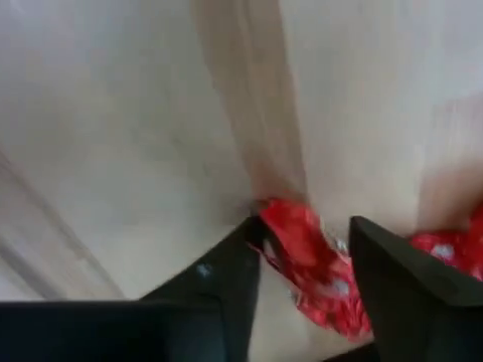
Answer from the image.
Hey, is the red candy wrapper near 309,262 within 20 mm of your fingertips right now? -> yes
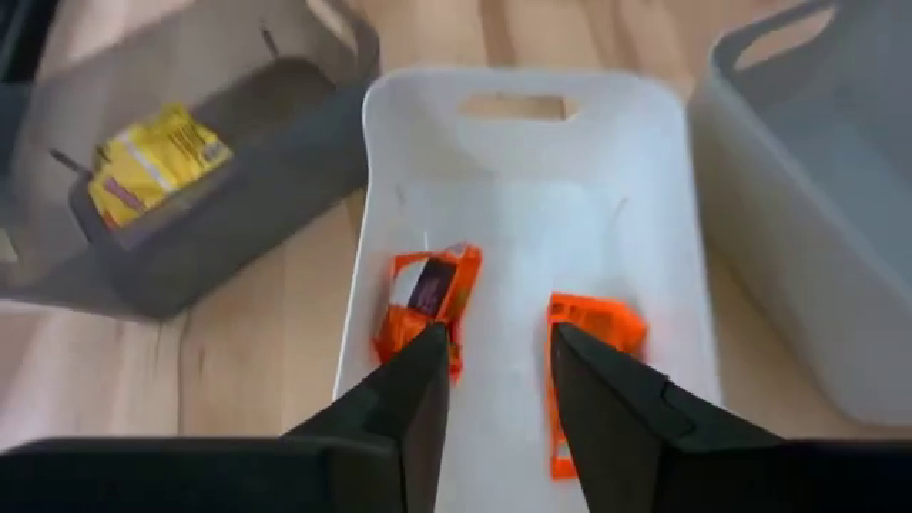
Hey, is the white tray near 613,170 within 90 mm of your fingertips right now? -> no
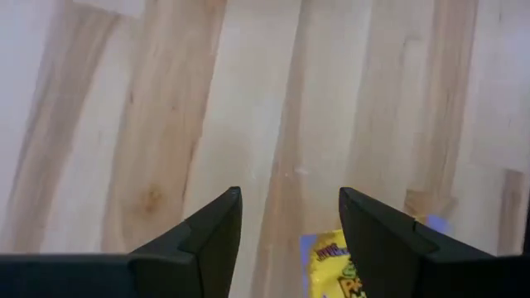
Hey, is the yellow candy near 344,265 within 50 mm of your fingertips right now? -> no
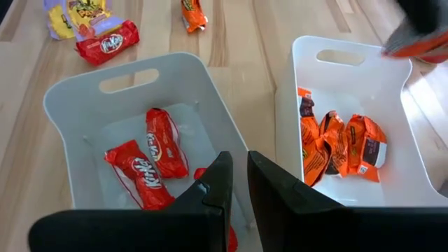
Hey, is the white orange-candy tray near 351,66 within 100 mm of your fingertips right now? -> no
